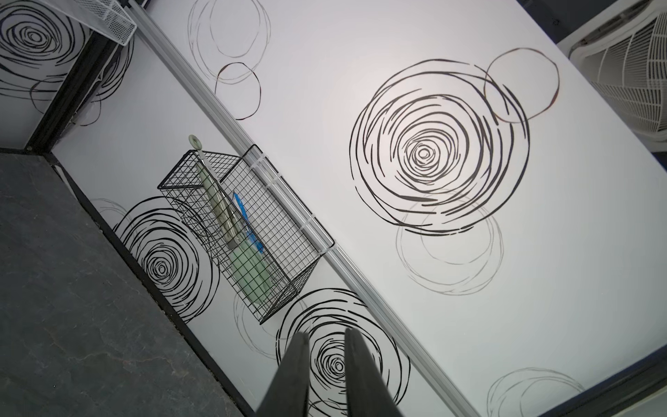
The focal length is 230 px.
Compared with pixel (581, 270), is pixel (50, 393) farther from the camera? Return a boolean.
false
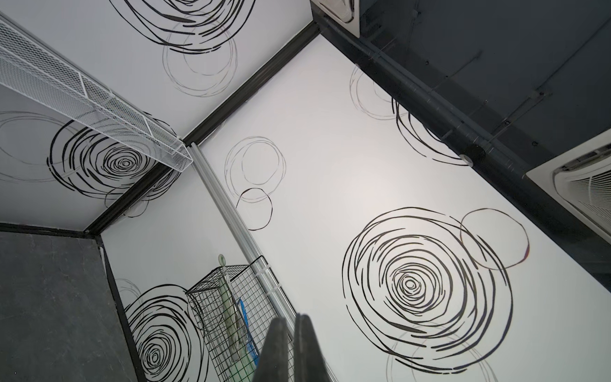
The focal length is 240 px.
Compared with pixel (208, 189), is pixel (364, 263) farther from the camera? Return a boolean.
false
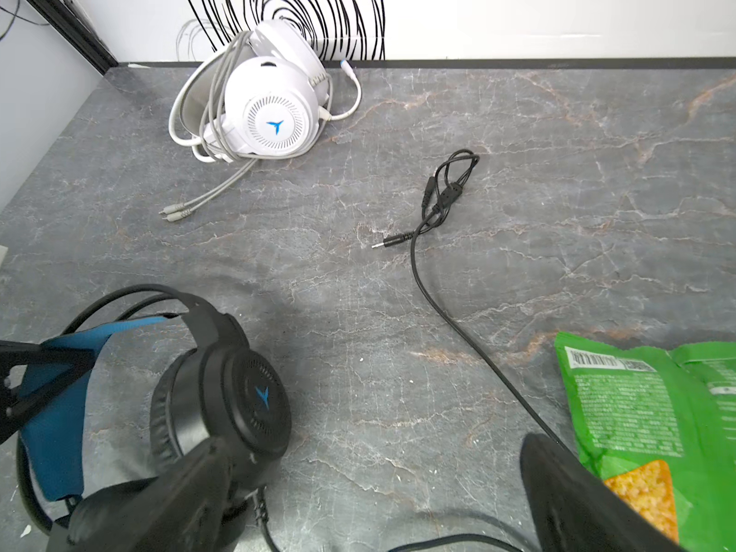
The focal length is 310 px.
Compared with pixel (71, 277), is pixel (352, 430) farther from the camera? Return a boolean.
false
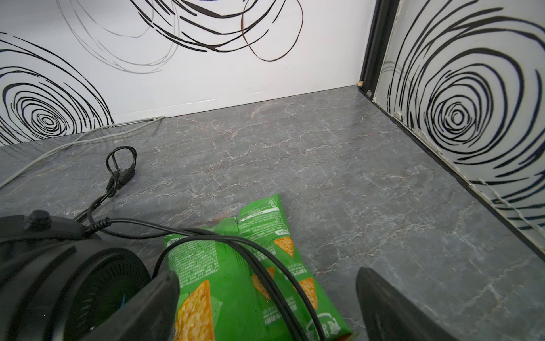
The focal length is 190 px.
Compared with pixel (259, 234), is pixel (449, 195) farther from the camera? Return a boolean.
true
